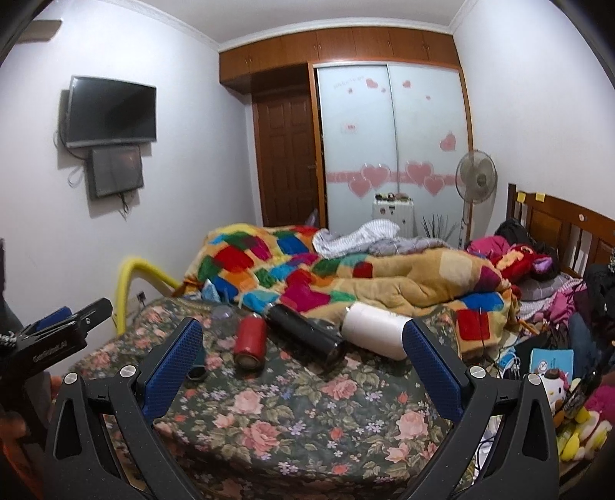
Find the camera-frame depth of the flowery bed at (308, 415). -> about 1.0 feet
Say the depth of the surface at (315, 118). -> about 6.4 feet
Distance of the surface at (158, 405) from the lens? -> about 0.2 feet
